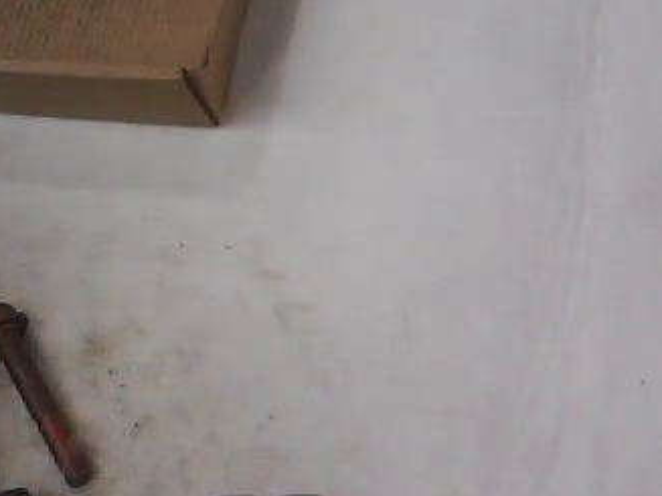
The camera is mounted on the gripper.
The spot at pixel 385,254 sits 35.4 centimeters from the camera.
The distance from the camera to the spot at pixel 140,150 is 38.9 centimeters.
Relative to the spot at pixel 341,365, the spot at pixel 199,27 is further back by 6.2 centimeters.
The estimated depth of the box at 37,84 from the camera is 37.3 centimeters.
